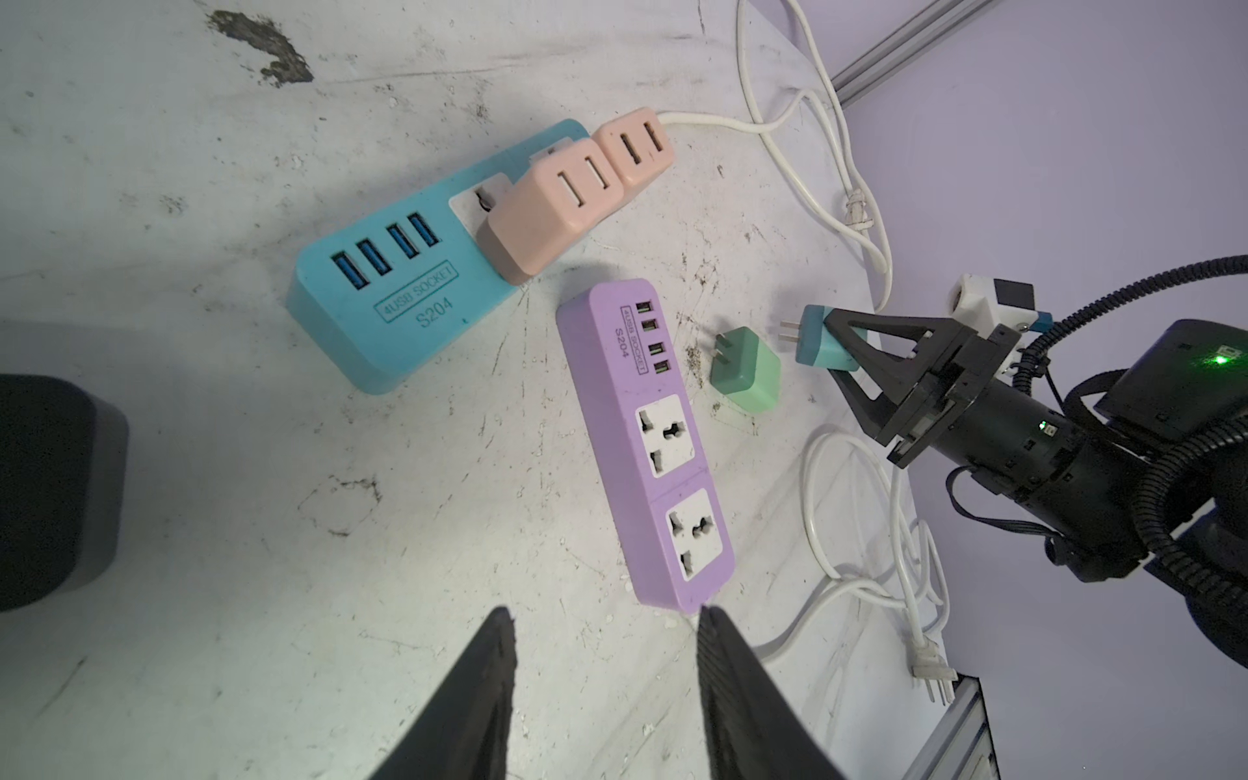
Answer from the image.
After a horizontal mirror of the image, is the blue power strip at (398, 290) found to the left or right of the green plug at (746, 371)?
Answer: right
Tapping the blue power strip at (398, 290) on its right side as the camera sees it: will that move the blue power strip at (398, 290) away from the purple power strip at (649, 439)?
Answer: yes
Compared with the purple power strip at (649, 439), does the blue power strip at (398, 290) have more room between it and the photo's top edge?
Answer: no
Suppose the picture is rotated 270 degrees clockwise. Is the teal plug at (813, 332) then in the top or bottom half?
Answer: top
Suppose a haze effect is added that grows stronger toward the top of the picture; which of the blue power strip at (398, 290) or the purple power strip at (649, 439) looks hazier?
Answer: the blue power strip
